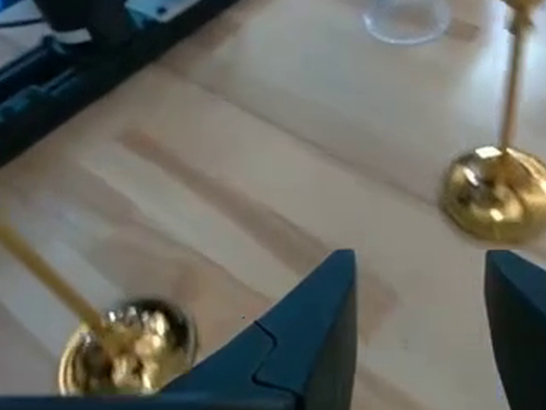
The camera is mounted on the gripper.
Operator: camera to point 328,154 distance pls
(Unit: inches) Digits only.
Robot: 14.0
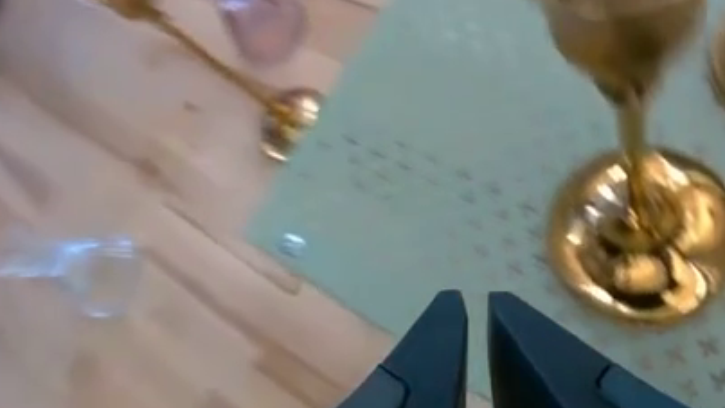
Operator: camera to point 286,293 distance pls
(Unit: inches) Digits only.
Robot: 17.4
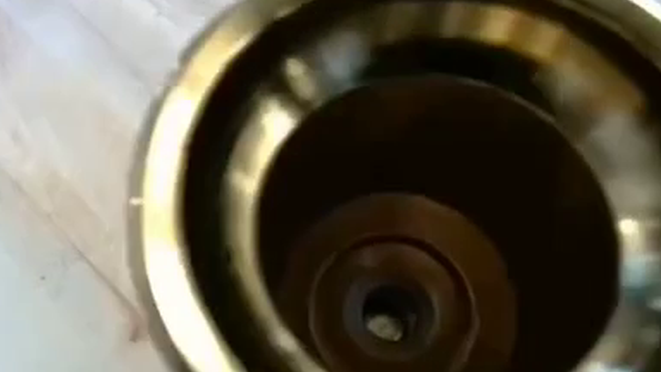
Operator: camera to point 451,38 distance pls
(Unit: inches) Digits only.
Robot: 3.3
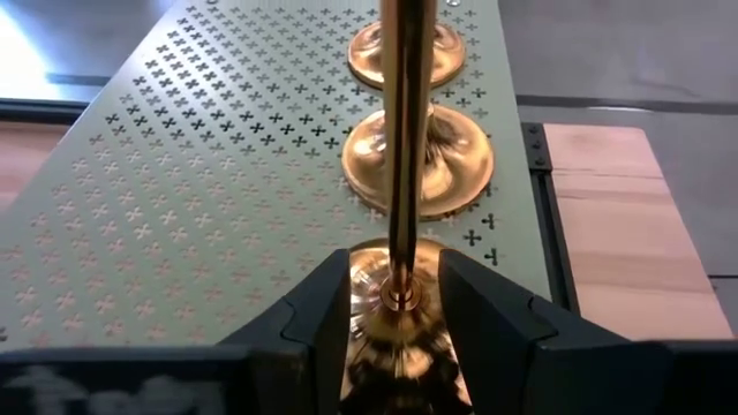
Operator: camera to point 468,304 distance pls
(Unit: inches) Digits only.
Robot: 3.3
